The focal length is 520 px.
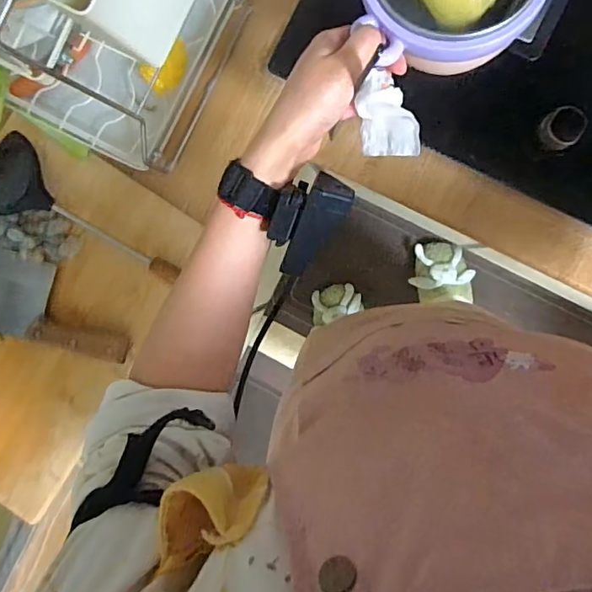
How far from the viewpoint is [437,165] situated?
57.1cm

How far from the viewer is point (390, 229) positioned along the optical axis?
1.280 metres

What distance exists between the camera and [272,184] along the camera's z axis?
0.346 metres

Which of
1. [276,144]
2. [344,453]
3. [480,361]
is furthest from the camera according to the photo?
[480,361]

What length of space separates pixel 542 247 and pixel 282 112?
0.369 m

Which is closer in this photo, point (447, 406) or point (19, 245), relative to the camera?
point (447, 406)

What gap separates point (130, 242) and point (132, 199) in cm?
5.2

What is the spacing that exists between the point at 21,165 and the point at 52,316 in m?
0.181

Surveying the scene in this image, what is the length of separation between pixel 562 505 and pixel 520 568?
0.126 ft

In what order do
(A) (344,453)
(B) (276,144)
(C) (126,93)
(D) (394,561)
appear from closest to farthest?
(D) (394,561) → (A) (344,453) → (B) (276,144) → (C) (126,93)

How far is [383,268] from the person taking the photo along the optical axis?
4.335ft

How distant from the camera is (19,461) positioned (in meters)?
0.668

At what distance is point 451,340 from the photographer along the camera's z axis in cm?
43.9

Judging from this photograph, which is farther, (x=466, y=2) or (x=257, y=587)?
(x=466, y=2)

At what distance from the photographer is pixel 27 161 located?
612 mm

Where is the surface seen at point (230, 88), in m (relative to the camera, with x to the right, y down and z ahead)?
(-0.079, -0.253, 0.606)

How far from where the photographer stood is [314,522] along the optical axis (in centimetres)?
26.1

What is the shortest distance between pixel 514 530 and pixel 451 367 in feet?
0.518

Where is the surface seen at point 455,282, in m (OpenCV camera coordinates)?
(0.378, -0.036, 1.214)

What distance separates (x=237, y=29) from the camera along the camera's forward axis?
22.94 inches

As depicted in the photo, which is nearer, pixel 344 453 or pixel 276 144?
pixel 344 453

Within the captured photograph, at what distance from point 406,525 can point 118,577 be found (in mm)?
136

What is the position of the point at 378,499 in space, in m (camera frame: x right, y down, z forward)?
(0.041, 0.096, 0.264)
